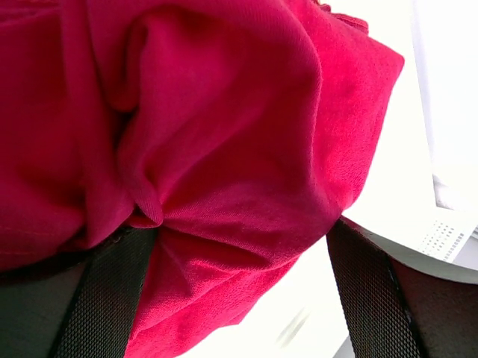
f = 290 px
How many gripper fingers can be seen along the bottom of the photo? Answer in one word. Two
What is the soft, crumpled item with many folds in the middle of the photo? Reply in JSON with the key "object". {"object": "red cloth"}
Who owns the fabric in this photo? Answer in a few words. Can't tell from the photo.
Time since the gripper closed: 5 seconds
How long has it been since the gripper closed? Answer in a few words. 5 seconds
